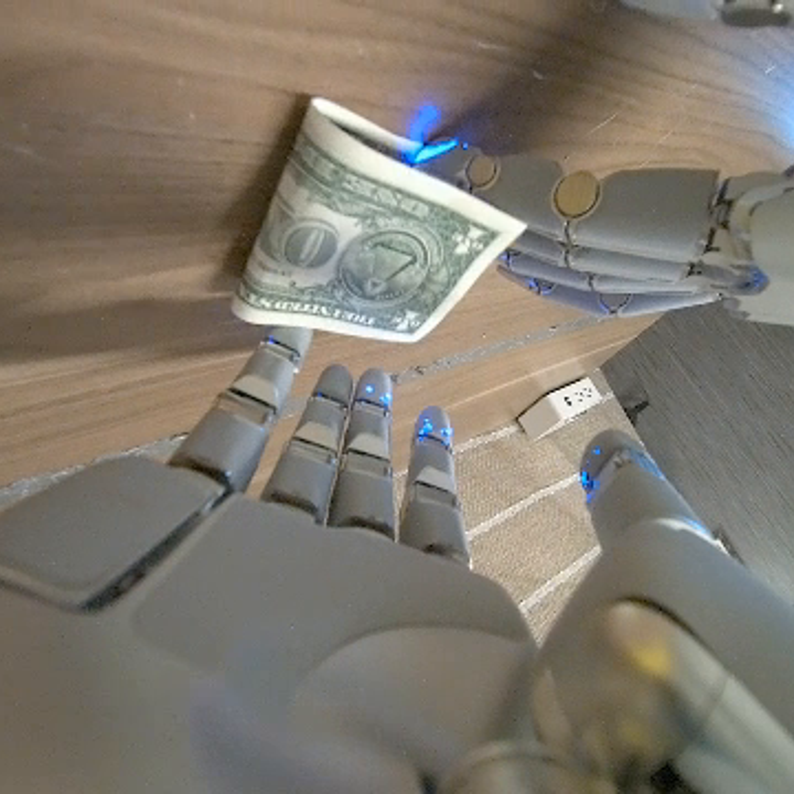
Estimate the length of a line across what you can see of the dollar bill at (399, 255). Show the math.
Actual size ≈ 6.7 cm
Edges: (272, 205), (471, 284)
Size in pixels = √((471 - 272)² + (284 - 205)²) = 214 px
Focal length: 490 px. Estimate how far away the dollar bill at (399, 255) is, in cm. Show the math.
Depth = focal length × actual size / size in pixels = 490 × 6.7 / 214 = 15.3 cm
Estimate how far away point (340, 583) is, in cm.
6.7
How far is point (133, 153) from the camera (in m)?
0.111
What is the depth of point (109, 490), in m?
0.068
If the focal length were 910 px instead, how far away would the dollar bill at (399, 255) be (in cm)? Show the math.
Depth = focal length × actual size / size in pixels = 910 × 6.7 / 214 = 28.5 cm
